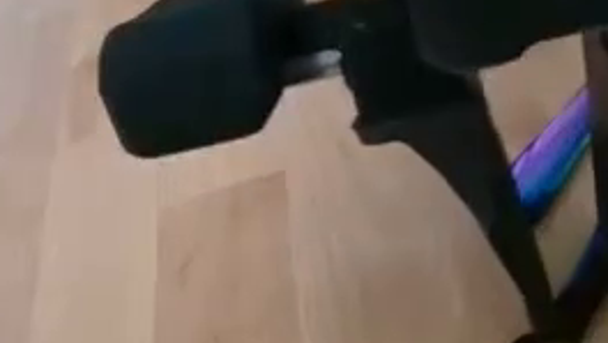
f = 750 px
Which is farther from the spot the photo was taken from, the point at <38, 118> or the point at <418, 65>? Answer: The point at <38, 118>
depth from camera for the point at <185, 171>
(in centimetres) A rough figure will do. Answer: 29 centimeters
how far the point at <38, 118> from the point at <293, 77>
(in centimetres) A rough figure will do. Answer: 20 centimeters
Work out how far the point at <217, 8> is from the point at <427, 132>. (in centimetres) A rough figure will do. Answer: 5 centimeters
